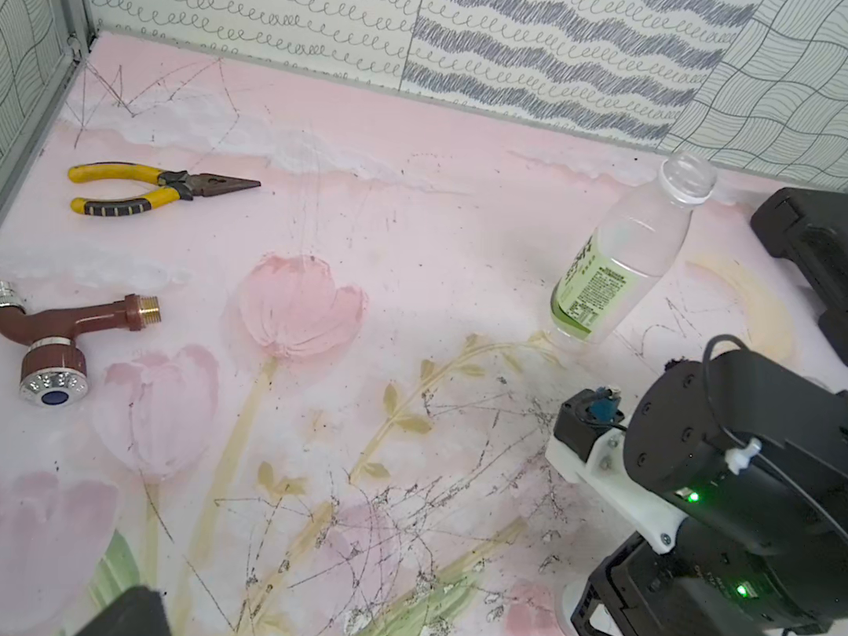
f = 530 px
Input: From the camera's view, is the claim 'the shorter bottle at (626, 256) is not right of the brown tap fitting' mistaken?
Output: Yes
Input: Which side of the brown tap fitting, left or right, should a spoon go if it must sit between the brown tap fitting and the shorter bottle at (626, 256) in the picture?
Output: Right
